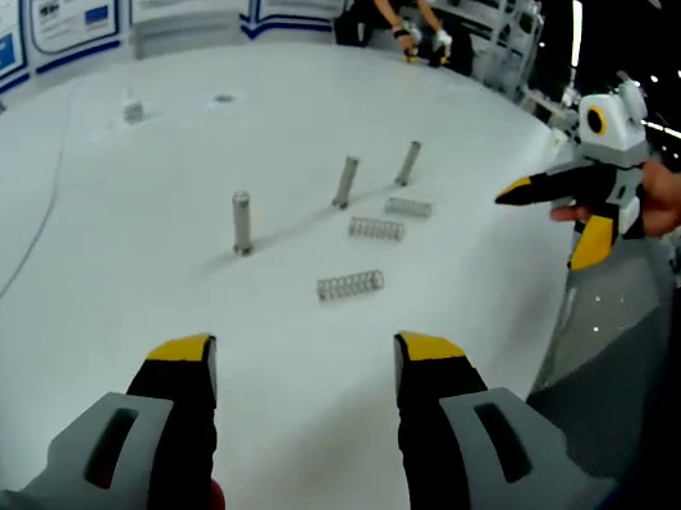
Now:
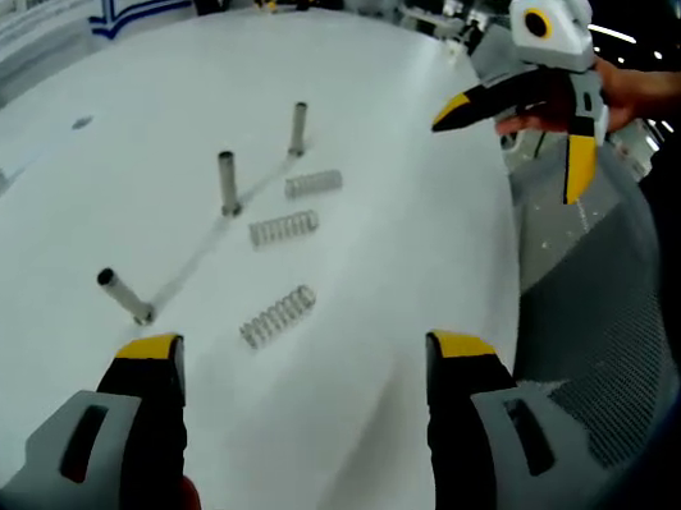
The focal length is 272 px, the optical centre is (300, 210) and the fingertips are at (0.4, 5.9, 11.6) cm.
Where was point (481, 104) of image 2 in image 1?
[539, 188]
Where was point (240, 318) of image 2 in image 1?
[319, 275]
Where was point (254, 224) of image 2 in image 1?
[355, 217]
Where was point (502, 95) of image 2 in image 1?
[561, 183]
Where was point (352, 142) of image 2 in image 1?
[448, 189]
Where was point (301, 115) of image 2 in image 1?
[413, 153]
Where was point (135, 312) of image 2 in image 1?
[239, 241]
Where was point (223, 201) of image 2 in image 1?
[336, 193]
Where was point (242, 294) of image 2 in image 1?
[328, 261]
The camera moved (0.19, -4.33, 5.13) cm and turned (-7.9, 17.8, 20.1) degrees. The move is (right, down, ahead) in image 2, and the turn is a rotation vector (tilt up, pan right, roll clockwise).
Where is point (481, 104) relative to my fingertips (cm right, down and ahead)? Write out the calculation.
Match in image 1: (539, 188)
Lens distortion: too large to triangulate
Estimated depth ~ 19.4 cm
Right of the camera ~ 16.5 cm
Down from the camera ~ -9.7 cm
Offset = (right, down, depth) - fingertips = (16.5, -9.7, 19.4) - (0.4, 5.9, 11.6) = (16.1, -15.6, 7.8) cm
If I closed now, would that point be between the fingertips? no
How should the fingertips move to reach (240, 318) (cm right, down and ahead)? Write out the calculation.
Match in image 1: (319, 275)
Lens distortion: too large to triangulate
Estimated depth ~ 16.5 cm
Right of the camera ~ -4.0 cm
Down from the camera ~ 7.1 cm
Offset = (right, down, depth) - fingertips = (-4.0, 7.1, 16.5) - (0.4, 5.9, 11.6) = (-4.4, 1.2, 4.9) cm
If I closed now, would that point be between the fingertips? no
